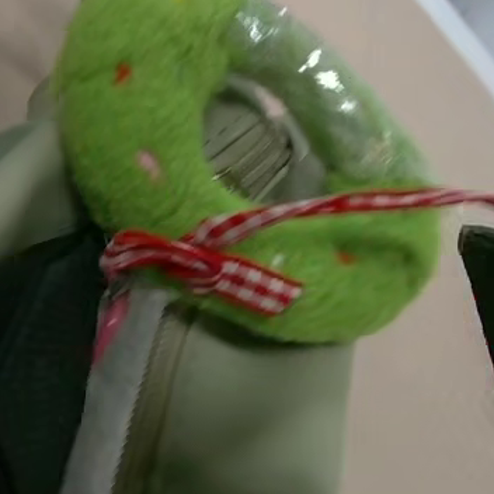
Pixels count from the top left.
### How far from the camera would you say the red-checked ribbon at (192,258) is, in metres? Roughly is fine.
0.09 m

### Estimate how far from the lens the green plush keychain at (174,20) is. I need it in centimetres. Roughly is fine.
10 cm

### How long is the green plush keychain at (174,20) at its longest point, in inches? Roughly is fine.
3 in

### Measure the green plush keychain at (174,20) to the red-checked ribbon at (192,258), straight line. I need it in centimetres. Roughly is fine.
4 cm

